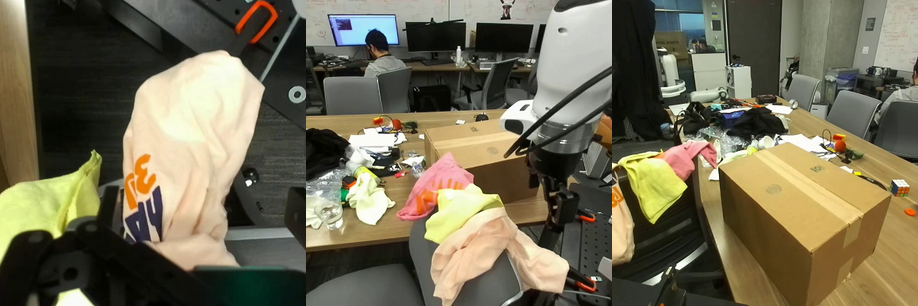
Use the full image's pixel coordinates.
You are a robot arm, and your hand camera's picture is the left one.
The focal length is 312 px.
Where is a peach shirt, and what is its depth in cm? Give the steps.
Location: (186, 127)
Edges: (122, 148), (241, 166)
Span in pixels = √((241 - 122)² + (166 - 148)²) = 120 px
True span ≈ 12.7 cm
Distance from the camera = focal length × true span / span in pixels = 312 × 12.7 / 120 = 33.0 cm
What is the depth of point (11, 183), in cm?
65.3
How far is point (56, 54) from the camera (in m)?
1.359
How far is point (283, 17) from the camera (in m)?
0.341
